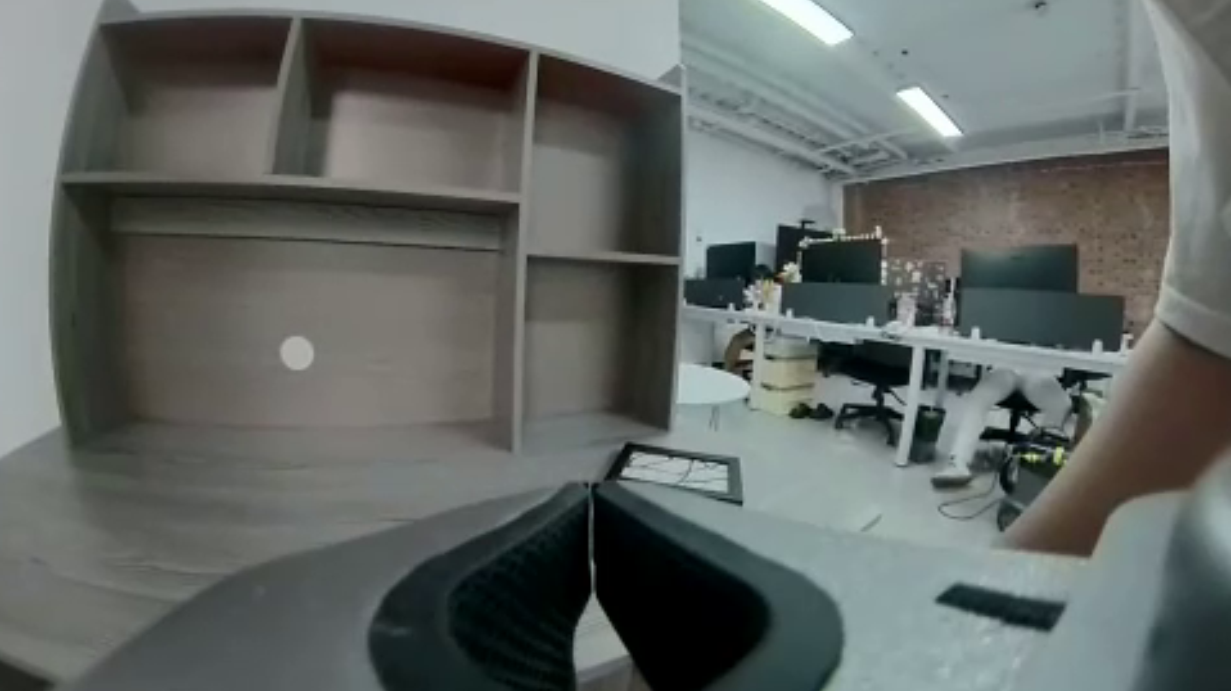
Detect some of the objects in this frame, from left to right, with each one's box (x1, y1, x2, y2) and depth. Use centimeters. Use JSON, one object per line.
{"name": "white round table", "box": [676, 362, 750, 429], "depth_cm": 111.0}
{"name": "black computer monitor", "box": [704, 241, 771, 285], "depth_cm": 333.4}
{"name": "black computer monitor", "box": [776, 223, 833, 270], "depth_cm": 437.2}
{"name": "black computer monitor", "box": [802, 239, 884, 285], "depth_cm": 227.3}
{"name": "black office chair", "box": [820, 344, 912, 447], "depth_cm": 227.9}

